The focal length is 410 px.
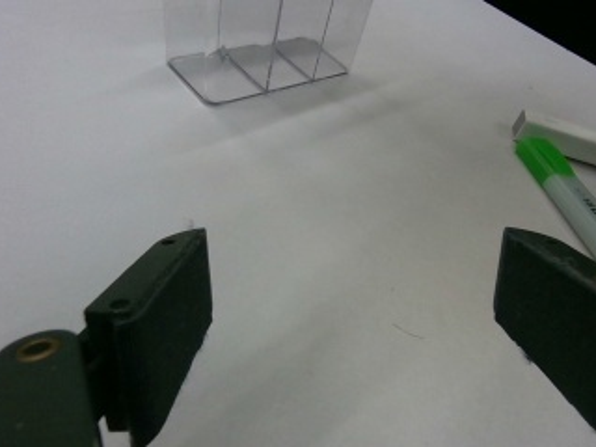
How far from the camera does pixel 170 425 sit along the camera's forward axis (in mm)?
136

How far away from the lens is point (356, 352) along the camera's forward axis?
16.4cm

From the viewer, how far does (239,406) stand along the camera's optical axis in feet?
0.469

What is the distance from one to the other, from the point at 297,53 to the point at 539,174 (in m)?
0.184

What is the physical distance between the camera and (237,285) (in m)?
0.175

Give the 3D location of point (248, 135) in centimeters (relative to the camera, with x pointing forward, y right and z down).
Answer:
(24.3, -2.9, -5.3)

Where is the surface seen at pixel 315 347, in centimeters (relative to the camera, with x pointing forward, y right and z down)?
(16.3, 0.7, 5.0)

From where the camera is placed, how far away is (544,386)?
170 mm

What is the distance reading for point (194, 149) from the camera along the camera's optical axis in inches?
8.87

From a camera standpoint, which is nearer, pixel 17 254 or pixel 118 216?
pixel 17 254

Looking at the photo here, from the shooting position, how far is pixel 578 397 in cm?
7.2

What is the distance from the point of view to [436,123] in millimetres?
295

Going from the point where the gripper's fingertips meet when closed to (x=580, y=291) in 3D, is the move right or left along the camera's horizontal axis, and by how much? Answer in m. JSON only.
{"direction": "right", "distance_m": 0.035}

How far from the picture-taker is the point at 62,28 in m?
0.278

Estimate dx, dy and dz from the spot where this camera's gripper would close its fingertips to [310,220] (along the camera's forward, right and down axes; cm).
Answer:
(9.5, -1.0, -0.9)

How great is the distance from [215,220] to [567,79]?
0.418m

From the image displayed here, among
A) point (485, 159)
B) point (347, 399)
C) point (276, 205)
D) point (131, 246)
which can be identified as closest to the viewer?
point (347, 399)

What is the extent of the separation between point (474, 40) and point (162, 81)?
33.8cm

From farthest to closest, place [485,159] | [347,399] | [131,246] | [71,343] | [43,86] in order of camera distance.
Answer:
1. [485,159]
2. [43,86]
3. [131,246]
4. [347,399]
5. [71,343]

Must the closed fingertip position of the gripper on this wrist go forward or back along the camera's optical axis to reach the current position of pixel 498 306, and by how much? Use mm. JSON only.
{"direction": "back", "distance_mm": 18}

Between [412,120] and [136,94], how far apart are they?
0.186 meters

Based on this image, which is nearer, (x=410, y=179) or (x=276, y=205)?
(x=276, y=205)

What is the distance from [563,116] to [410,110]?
0.162 m

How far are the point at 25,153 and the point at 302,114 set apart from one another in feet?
0.509

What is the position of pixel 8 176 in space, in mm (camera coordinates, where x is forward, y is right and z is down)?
(190, -131, -21)

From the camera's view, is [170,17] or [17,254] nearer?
[17,254]

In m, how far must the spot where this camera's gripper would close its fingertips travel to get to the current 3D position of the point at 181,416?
0.084
